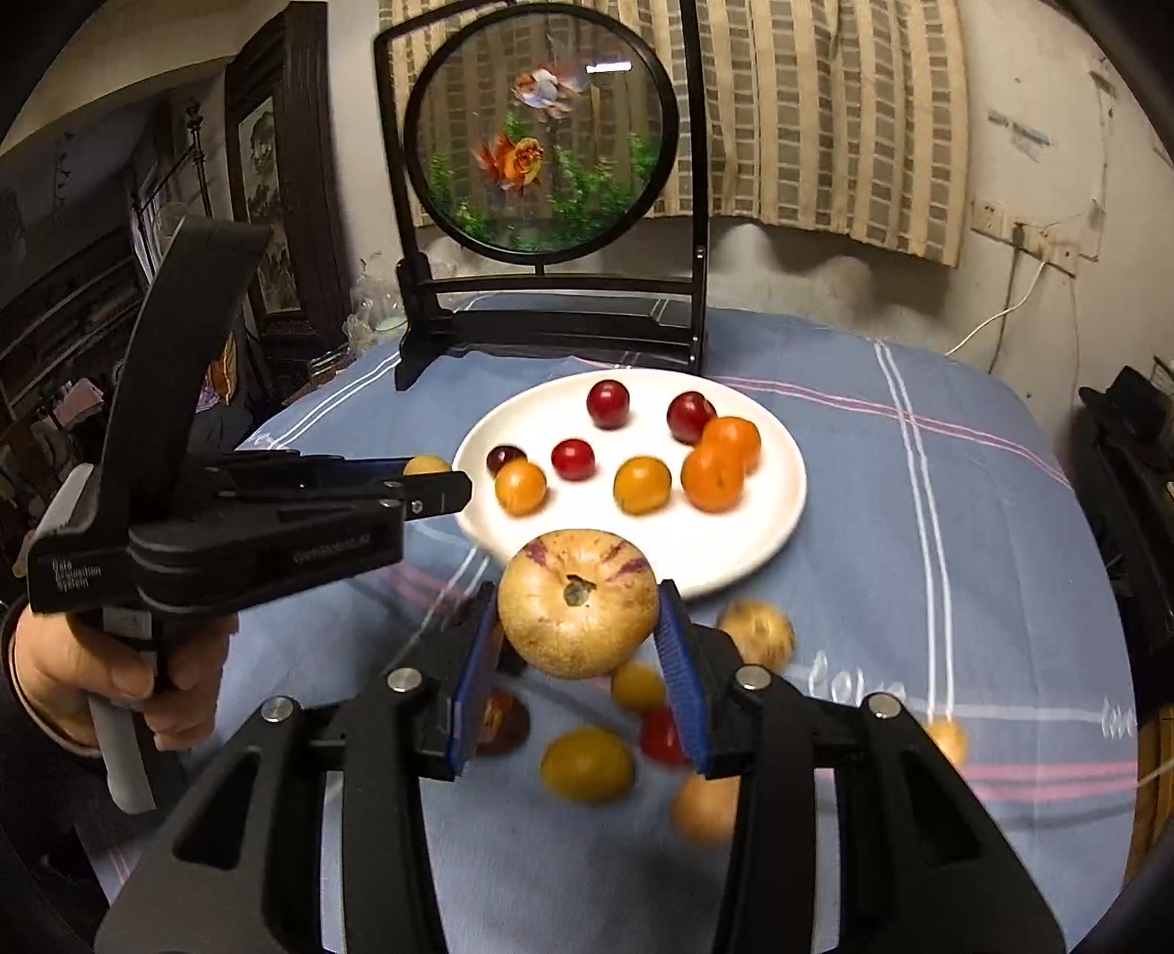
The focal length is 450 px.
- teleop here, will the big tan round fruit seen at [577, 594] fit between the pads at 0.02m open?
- No
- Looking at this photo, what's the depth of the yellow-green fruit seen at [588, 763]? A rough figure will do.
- About 0.16m
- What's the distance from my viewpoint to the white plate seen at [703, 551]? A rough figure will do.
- About 0.28m
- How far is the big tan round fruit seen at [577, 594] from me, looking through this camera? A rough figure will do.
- About 0.10m
